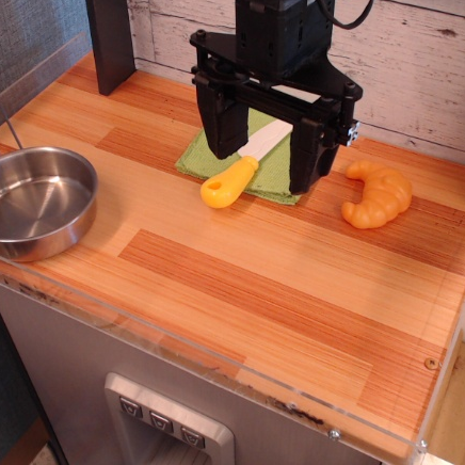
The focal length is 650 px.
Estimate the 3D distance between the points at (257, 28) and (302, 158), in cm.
6.7
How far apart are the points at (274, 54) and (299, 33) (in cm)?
1.6
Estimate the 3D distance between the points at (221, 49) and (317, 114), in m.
0.06
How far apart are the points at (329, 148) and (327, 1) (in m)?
0.07
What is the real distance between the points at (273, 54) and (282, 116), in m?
0.04
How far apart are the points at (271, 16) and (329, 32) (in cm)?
4.7
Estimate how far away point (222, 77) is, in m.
0.35
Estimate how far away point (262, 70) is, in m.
0.32
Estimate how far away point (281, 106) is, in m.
0.33
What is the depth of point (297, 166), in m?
0.33
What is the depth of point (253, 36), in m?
0.31
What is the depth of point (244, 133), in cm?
38.2
